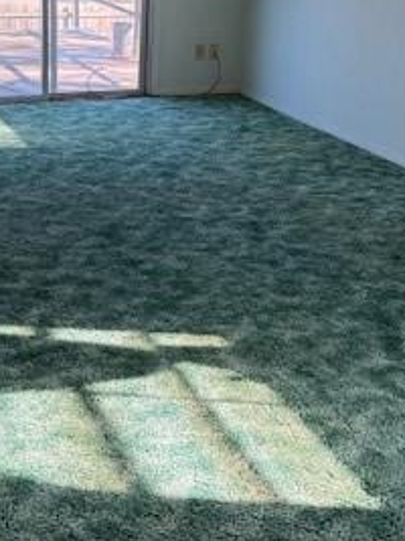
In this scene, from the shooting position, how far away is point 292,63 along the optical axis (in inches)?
229

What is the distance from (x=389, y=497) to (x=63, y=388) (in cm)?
93

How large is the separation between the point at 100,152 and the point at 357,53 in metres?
1.68

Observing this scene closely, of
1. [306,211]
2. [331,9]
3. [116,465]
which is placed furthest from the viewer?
[331,9]

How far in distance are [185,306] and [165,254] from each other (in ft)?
1.54

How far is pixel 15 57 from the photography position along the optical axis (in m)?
5.83

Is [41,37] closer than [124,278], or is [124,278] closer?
[124,278]

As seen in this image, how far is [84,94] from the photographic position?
6.06 metres

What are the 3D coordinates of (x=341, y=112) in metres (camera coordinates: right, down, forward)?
(0.87, -0.99, 5.41)

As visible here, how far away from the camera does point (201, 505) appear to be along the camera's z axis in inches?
83.9

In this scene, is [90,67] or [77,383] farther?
[90,67]

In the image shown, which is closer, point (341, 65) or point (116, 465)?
point (116, 465)

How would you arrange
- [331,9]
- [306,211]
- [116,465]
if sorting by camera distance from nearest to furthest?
[116,465] → [306,211] → [331,9]

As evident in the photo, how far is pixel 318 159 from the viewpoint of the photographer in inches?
195

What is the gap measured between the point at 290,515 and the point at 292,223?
1974 mm

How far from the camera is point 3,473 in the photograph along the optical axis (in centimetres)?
219

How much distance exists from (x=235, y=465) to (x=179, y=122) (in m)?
3.56

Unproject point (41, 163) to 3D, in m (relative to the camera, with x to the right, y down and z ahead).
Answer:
(-0.85, -0.57, 4.58)

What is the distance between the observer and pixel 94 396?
2.52m

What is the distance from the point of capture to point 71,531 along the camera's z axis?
2.02 m

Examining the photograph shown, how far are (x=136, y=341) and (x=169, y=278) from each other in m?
0.51

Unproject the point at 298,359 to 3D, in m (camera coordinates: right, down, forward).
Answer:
(0.30, 0.27, 2.79)

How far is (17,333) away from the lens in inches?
112
